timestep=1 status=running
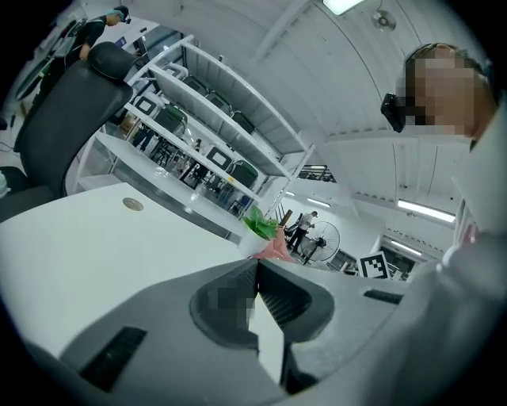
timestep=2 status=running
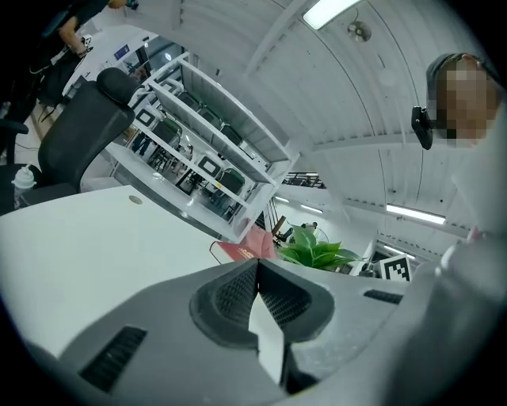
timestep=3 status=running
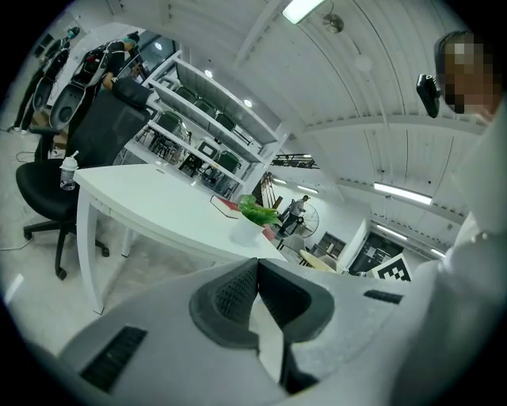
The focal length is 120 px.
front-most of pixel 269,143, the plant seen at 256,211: The plant seen at 256,211.
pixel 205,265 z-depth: 4 feet.
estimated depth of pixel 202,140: 4 feet.
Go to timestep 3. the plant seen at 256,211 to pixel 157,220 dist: 1 foot.
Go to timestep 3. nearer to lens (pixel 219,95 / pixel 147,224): Pixel 147,224.
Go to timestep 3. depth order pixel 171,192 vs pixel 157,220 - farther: Pixel 171,192.
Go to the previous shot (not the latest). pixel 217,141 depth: 4 feet.
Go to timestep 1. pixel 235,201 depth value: 13 feet.
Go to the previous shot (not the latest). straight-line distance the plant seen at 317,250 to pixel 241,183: 4 feet.
